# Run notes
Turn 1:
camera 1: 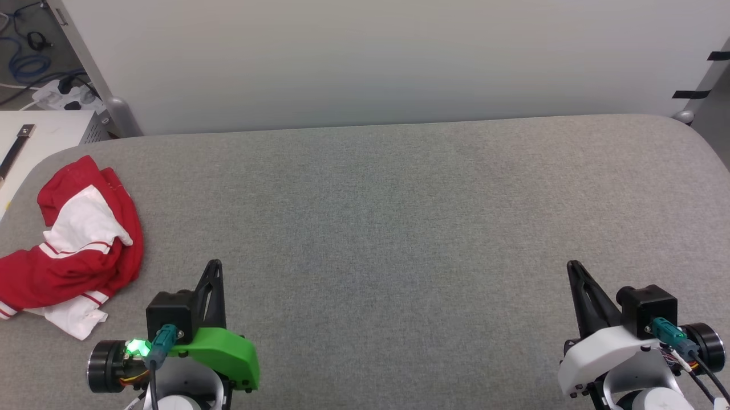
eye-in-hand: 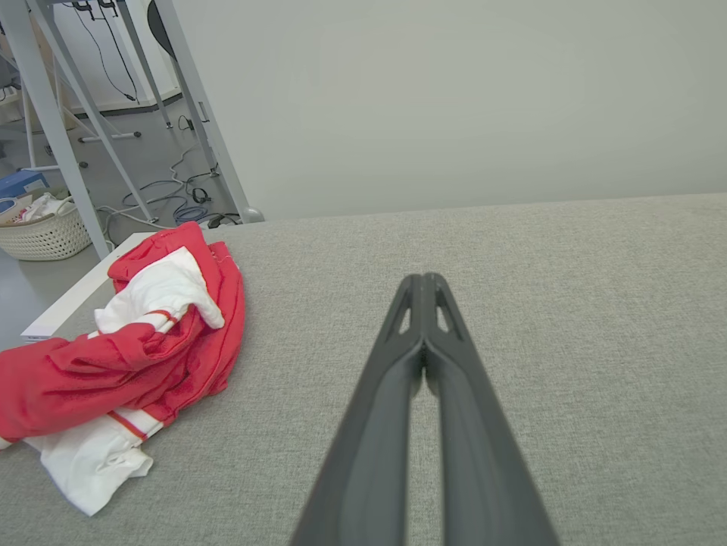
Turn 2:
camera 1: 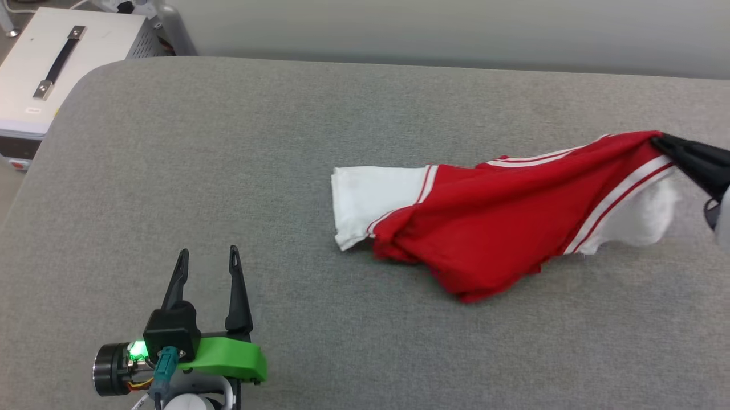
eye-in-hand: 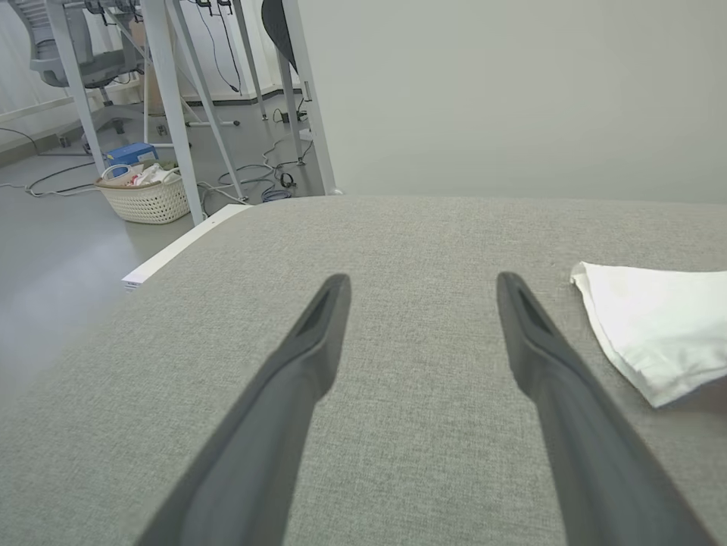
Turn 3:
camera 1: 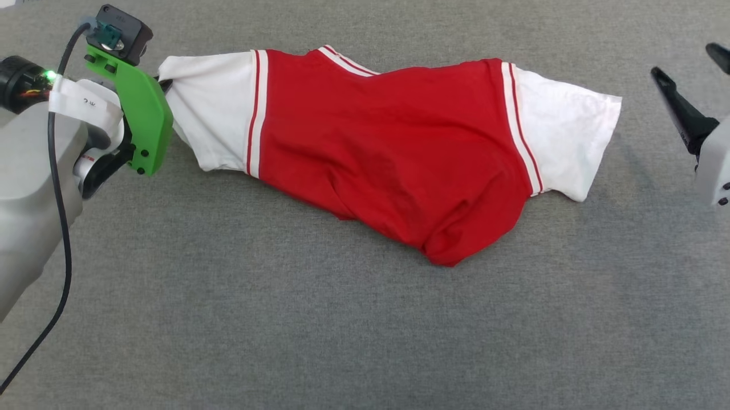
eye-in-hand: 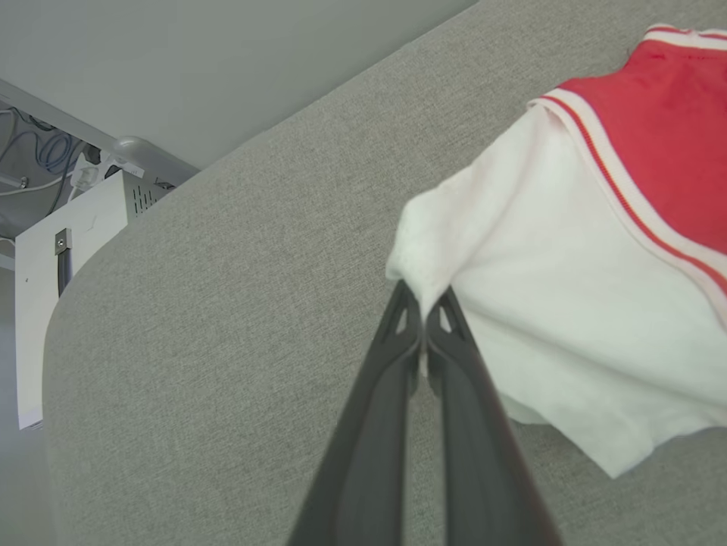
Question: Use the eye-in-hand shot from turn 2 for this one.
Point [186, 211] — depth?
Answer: 54.8 inches

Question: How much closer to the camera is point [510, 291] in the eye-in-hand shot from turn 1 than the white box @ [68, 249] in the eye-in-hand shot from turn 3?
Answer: 12.3 inches

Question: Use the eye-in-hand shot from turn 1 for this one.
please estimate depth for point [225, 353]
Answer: 10.9 inches

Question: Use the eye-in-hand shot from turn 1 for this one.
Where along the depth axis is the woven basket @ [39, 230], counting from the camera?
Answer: 46.0 inches

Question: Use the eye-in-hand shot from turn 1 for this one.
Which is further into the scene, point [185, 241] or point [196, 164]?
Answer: point [196, 164]

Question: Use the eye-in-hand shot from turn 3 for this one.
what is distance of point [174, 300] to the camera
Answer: 9.8 inches

